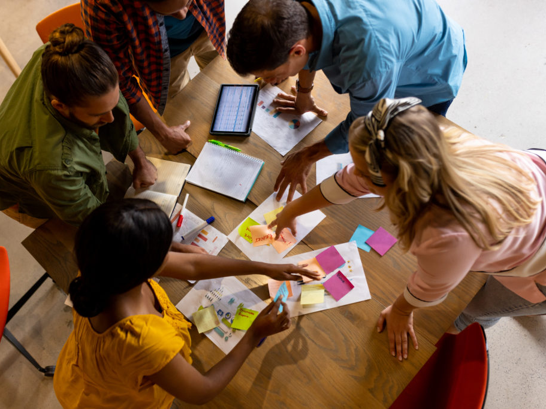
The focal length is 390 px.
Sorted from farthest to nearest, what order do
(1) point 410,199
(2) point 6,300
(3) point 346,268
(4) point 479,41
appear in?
(4) point 479,41
(2) point 6,300
(3) point 346,268
(1) point 410,199

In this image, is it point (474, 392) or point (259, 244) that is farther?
point (259, 244)

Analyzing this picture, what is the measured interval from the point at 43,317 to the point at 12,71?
196cm

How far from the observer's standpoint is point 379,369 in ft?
4.07

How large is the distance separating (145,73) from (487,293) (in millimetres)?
1681

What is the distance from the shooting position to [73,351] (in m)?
1.19

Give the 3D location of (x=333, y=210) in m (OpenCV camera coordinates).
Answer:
(0.23, 0.02, 1.51)

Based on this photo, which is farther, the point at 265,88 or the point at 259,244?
the point at 265,88

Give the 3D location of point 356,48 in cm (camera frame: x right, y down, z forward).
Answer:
(26, -49, 122)

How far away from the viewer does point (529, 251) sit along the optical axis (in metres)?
1.07

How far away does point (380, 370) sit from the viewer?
1238 mm

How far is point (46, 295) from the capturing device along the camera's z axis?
7.66ft

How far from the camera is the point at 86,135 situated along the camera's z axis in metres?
1.36

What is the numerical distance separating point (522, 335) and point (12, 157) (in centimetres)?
245

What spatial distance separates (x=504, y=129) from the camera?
269cm

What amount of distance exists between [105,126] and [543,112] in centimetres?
281

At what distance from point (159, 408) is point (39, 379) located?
1.25 m

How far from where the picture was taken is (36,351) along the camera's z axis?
2.20 metres

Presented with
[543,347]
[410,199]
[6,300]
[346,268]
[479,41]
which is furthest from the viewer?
[479,41]

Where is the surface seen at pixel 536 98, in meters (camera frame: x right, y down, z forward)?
(1.87, -0.75, 2.77)

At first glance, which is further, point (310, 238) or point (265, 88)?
point (265, 88)

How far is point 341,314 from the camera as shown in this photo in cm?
133

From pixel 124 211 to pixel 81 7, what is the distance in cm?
100
